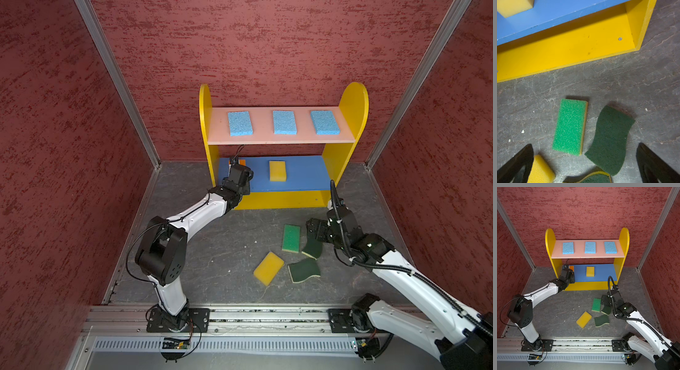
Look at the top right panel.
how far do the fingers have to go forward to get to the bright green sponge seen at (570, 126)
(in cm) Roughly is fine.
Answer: 12 cm.
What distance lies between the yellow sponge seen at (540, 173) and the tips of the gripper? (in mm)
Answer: 206 mm.
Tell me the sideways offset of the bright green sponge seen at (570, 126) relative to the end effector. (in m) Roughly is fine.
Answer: 0.03 m to the left.
